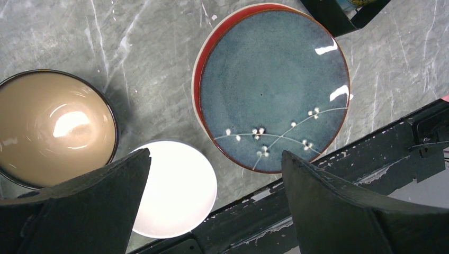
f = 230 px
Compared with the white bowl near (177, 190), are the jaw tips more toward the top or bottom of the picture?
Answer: Top
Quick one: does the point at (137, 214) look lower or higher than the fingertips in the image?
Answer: Lower
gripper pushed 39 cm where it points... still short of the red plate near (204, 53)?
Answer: No
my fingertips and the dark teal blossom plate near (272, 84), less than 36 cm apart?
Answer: Yes
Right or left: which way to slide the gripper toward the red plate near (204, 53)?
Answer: left
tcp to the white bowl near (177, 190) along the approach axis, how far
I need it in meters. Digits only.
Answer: 0.034
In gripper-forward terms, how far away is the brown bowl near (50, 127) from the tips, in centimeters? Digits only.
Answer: 8.7
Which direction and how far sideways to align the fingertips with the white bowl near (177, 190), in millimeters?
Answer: left by 50
